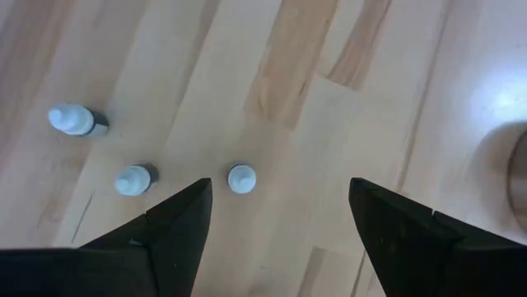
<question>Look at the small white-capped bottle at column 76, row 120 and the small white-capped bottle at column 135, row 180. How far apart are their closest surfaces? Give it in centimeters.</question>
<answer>3.2 centimeters.</answer>
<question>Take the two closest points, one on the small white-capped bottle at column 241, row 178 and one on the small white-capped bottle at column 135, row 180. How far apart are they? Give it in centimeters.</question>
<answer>4.7 centimeters.</answer>
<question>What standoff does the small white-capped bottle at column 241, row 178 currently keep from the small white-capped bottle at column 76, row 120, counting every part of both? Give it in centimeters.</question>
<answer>8.5 centimeters.</answer>
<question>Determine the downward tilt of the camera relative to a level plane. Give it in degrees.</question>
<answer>80°.</answer>
